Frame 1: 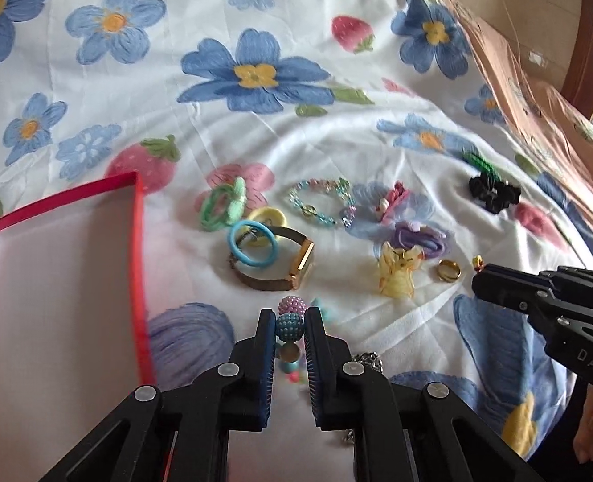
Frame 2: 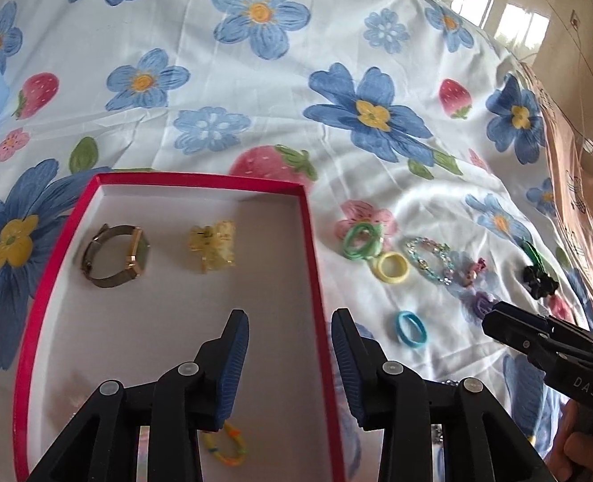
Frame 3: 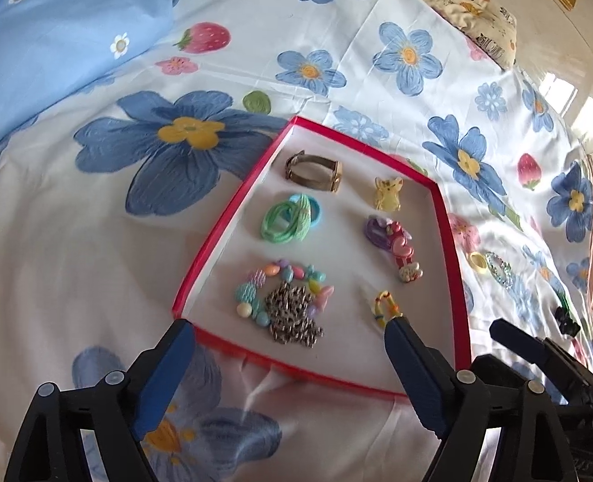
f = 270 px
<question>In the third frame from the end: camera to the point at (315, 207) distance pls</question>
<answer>25.3cm.</answer>
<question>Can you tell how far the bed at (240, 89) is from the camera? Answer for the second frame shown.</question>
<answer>About 41.8cm from the camera.</answer>
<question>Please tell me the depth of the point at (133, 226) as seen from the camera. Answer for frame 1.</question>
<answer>I'd estimate 16.9cm.</answer>
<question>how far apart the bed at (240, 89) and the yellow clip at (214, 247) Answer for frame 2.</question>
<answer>My estimate is 34.6cm.</answer>
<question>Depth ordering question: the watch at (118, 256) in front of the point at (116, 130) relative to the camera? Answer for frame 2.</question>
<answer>yes</answer>
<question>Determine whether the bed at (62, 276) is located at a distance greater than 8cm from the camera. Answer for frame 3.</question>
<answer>yes</answer>
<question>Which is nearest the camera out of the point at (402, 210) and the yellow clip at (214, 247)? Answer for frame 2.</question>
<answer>The yellow clip at (214, 247).</answer>
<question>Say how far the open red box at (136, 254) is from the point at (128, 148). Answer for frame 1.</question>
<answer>Around 21.7cm.</answer>
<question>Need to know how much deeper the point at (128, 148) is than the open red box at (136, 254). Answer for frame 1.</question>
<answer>13.3cm behind.</answer>
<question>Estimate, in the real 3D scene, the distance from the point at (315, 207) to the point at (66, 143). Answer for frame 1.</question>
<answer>Around 38.7cm.</answer>
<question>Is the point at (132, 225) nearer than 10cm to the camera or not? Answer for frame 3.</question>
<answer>no</answer>
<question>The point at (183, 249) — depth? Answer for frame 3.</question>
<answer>Roughly 19.7cm.</answer>
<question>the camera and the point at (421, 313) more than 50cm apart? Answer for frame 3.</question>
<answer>no</answer>
